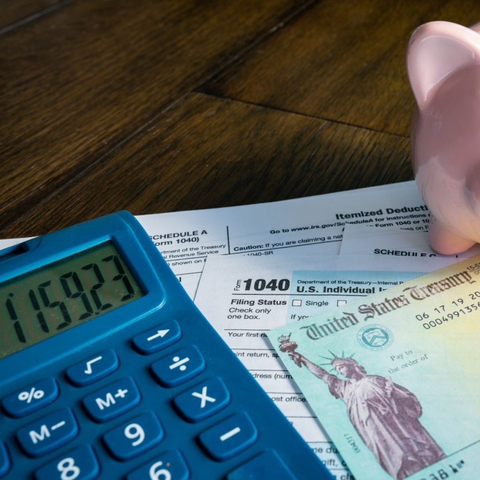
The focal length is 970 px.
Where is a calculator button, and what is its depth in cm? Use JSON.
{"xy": [48, 433], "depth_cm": 30.6}
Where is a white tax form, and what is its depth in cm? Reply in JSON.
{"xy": [271, 227], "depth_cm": 40.9}
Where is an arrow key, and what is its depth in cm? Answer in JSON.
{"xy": [157, 338], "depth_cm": 33.2}
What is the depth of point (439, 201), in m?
0.35
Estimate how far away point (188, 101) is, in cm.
48.9
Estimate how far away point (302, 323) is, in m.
0.36
